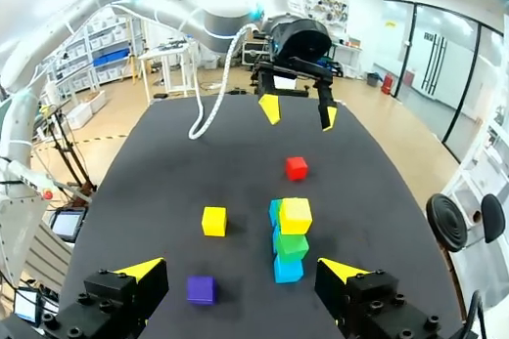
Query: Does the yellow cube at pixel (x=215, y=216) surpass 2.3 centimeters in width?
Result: Yes.
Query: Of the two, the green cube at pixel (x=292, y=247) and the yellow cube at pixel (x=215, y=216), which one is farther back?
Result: Comparing the yellow cube at pixel (x=215, y=216) and the green cube at pixel (x=292, y=247), the more distant object is the yellow cube.
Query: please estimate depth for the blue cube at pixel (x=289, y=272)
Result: In camera coordinates, the blue cube at pixel (x=289, y=272) has a depth of 23.2 centimeters.
